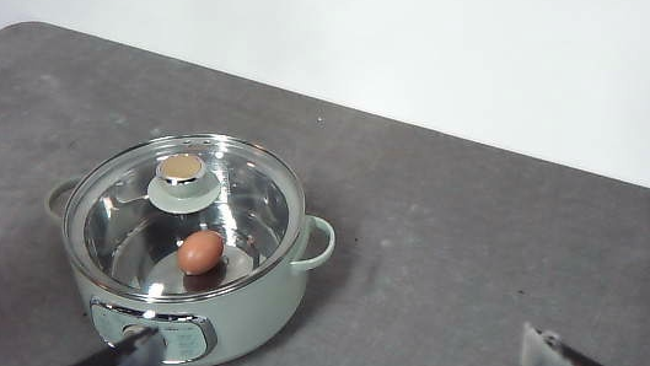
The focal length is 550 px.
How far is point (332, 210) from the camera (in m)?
0.769
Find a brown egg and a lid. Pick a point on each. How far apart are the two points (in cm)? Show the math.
Brown egg: at (199, 254), depth ≈ 59.7 cm
Lid: at (166, 188), depth ≈ 52.1 cm
Gap in the image plane ≈ 6.6 cm
Depth gap = 59.7 − 52.1 = 7.6 cm
Distance = √(gap in the image plane² + depth gap²) = √(6.6² + 7.6²) = 10.1 cm
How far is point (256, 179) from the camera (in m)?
0.628
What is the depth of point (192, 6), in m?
0.920
